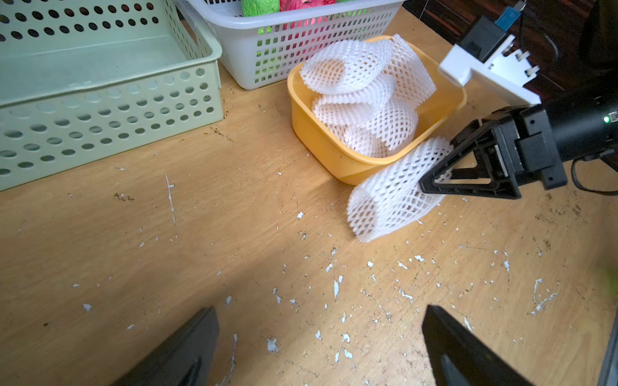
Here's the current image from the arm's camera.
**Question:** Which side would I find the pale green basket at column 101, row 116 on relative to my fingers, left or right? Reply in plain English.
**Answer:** Left.

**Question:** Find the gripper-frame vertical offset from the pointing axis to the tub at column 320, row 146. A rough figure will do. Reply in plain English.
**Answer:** The gripper's vertical error to the tub at column 320, row 146, expressed in its own frame, is 2 centimeters up.

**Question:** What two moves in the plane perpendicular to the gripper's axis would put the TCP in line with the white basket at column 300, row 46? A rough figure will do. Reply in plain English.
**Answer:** Aligning the claw with the white basket at column 300, row 46 in the gripper's own frame takes 2 centimeters to the left and 12 centimeters up.

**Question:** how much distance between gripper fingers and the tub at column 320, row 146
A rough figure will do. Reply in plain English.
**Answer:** I estimate 19 centimeters.

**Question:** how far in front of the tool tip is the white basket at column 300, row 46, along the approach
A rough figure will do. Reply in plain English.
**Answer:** 29 centimeters along the approach axis.

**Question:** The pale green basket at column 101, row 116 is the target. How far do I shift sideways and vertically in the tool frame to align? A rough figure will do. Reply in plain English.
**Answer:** You'd move 19 centimeters to the left and 6 centimeters up.

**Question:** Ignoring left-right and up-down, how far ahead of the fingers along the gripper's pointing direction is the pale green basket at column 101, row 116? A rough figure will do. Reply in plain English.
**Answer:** That'd be 14 centimeters.

